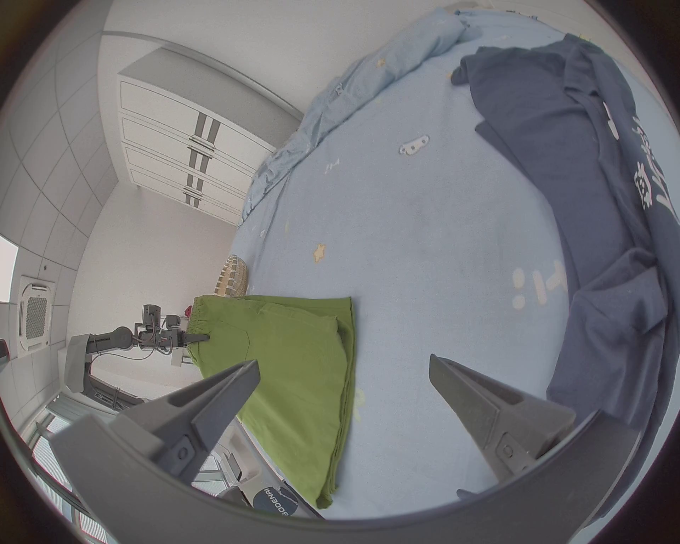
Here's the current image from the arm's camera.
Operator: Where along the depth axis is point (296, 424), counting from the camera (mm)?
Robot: 216 mm
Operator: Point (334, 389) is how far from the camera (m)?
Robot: 0.202 m
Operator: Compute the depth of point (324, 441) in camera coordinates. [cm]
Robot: 17.8 cm
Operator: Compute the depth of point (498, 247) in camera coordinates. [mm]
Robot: 128 mm
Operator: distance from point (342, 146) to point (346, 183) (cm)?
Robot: 16.4 cm
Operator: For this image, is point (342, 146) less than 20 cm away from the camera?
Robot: no
